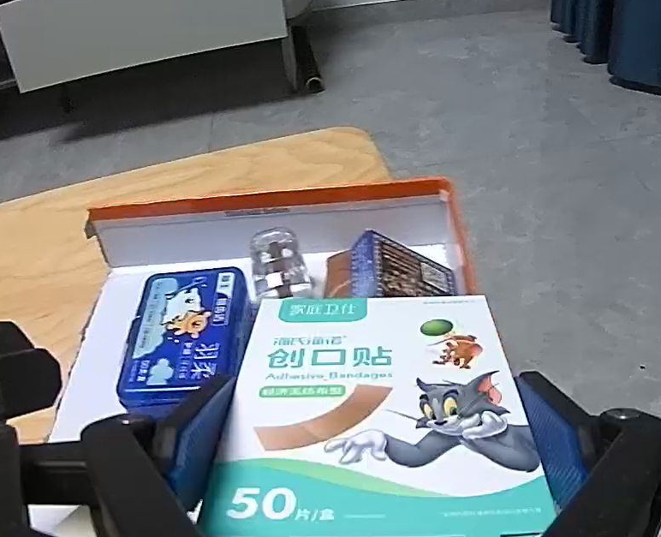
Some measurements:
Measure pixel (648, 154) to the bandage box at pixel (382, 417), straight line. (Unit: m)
1.200 m.
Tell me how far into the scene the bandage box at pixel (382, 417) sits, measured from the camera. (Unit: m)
0.119 m.
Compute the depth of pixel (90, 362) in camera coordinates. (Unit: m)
0.351 m.
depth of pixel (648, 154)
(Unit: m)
1.122 m.
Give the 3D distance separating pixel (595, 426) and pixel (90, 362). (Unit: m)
0.316 m.
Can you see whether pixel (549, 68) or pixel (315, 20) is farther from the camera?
Pixel (315, 20).
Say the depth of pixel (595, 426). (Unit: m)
0.095 m.
